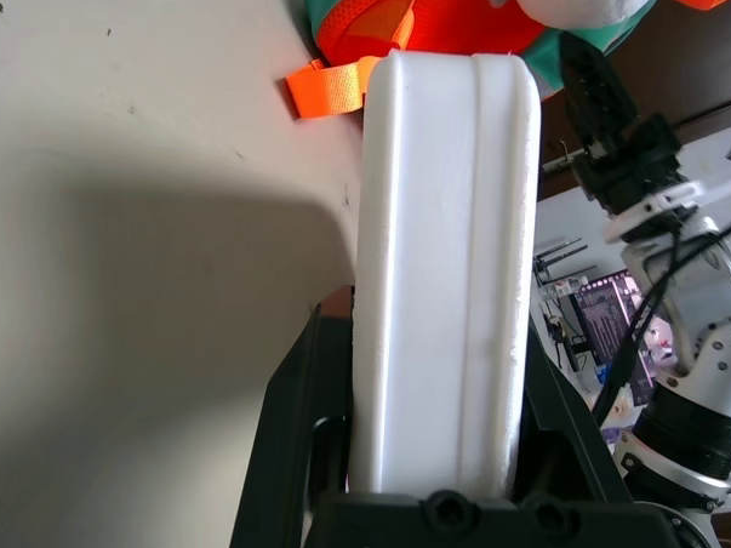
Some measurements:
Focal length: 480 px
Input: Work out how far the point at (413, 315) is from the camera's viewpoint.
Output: 77 mm
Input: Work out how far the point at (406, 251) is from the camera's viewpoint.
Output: 77 mm
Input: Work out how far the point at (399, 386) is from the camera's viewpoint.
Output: 77 mm
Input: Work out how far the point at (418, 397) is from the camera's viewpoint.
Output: 77 mm
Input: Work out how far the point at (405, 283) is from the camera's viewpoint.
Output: 77 mm
